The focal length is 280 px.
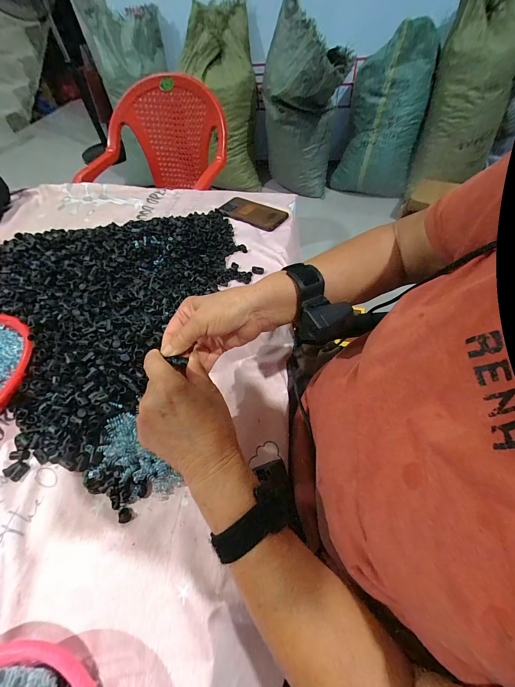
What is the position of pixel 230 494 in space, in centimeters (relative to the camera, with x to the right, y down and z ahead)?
(-2.1, 11.9, 22.0)

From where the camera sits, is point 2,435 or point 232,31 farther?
point 232,31

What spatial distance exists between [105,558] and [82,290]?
0.392 meters

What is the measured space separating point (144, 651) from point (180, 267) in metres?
0.506

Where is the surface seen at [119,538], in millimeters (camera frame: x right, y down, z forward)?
(-147, 206, 295)

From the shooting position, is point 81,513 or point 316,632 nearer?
point 316,632

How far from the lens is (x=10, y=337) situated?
45.5 centimetres

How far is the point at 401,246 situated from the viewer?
340 millimetres

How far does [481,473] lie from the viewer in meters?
0.165

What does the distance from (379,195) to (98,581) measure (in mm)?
1906

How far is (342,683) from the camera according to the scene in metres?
0.172

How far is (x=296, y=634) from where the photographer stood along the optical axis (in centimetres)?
18.6

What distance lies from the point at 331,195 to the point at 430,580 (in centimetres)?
190.3

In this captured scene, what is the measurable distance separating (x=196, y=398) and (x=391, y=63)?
5.888ft

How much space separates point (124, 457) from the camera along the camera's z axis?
12.85 inches

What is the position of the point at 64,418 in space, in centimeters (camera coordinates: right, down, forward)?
(-24.2, 9.4, 34.7)

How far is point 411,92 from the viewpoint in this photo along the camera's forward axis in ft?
4.266

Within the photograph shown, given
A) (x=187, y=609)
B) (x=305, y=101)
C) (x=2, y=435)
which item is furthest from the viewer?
(x=305, y=101)

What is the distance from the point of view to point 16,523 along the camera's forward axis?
0.303 m

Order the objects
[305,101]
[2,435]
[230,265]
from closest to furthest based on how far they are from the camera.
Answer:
[2,435] → [230,265] → [305,101]

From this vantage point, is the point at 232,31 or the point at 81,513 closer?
the point at 81,513

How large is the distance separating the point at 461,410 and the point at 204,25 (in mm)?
2208

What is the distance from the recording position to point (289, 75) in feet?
4.069
